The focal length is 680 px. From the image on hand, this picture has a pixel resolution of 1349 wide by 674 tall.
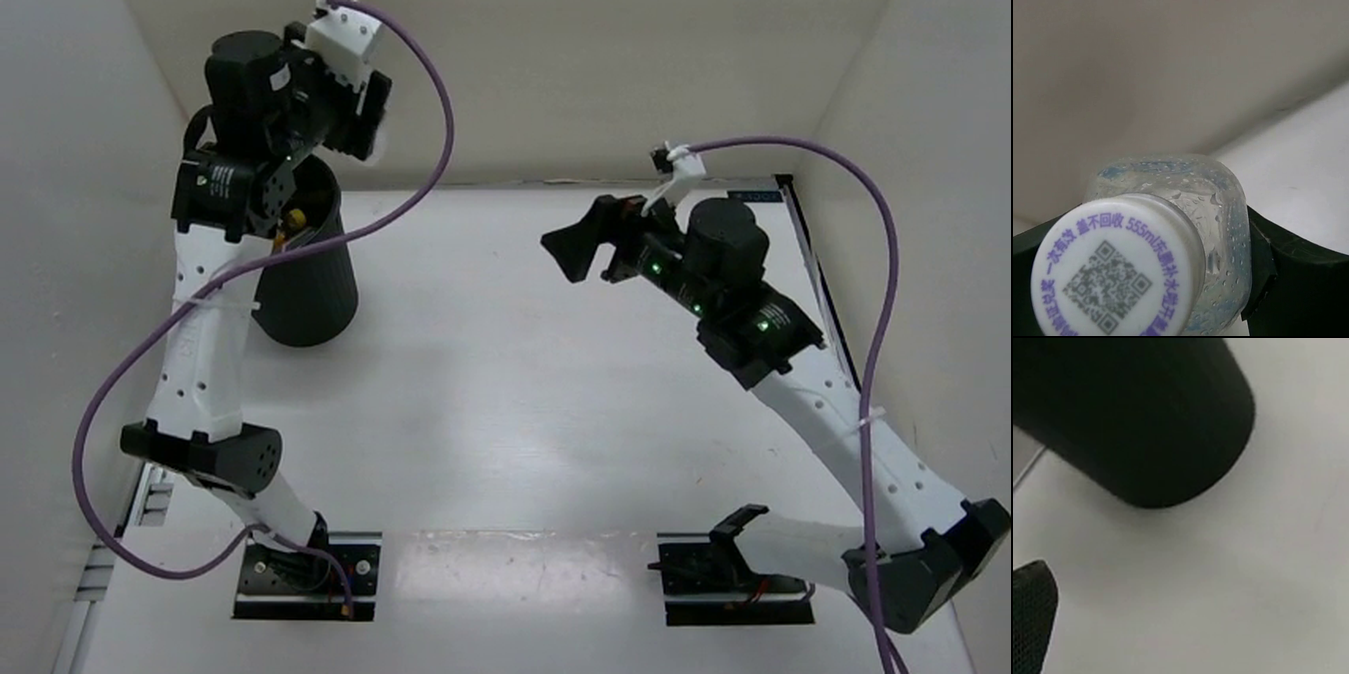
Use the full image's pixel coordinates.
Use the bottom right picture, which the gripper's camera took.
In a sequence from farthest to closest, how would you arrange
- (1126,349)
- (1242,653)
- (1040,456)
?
1. (1040,456)
2. (1242,653)
3. (1126,349)

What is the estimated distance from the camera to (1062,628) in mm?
679

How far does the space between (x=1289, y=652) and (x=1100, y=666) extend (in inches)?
7.30

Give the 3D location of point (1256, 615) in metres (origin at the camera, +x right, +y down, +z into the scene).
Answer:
(0.065, 0.093, 0.572)

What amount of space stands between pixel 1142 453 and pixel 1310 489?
0.15m

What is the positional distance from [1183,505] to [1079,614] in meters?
0.14

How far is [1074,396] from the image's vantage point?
0.53 metres

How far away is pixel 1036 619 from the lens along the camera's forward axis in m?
0.15

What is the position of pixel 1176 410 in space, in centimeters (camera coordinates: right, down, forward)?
(-0.2, -8.2, 58.6)

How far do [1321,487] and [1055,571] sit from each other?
29.5 cm

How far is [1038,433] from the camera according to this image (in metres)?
0.58

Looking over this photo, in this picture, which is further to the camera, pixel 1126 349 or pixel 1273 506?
pixel 1273 506

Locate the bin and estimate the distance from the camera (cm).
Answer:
[1136,383], 54.7 cm

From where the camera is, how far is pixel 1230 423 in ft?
2.11

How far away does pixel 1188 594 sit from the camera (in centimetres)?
62.0

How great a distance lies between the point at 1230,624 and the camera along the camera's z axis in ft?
1.91

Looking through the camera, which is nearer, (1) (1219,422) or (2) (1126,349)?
(2) (1126,349)

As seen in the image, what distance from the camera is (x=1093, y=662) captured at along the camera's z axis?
2.097ft
